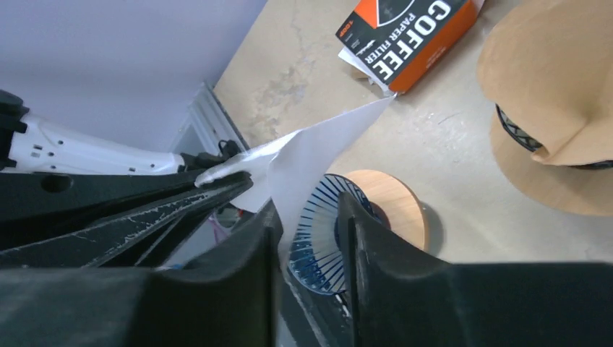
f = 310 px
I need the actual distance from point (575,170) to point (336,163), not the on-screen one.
about 32.0 cm
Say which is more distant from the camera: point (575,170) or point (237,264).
point (575,170)
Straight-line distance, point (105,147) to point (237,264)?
about 43.8 cm
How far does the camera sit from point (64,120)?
about 63.7 cm
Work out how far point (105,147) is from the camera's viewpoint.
about 42.5 cm
